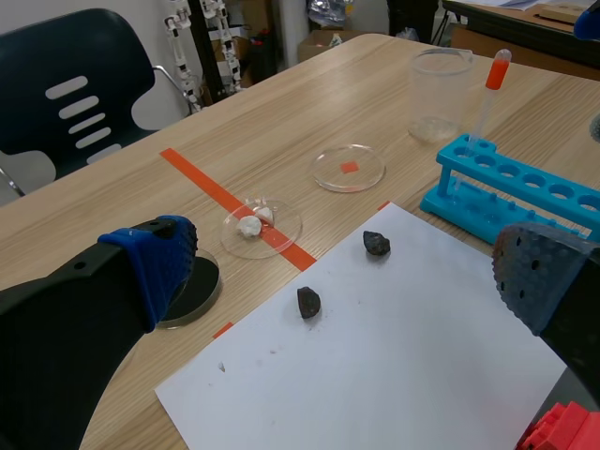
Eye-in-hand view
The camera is 28 cm above the table.
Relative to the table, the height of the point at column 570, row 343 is 20 cm.
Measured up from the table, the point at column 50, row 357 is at 23 cm.
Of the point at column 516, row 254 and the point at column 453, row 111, the point at column 453, row 111 is lower.
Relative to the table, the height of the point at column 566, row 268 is 21 cm.
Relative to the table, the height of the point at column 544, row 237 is 21 cm.
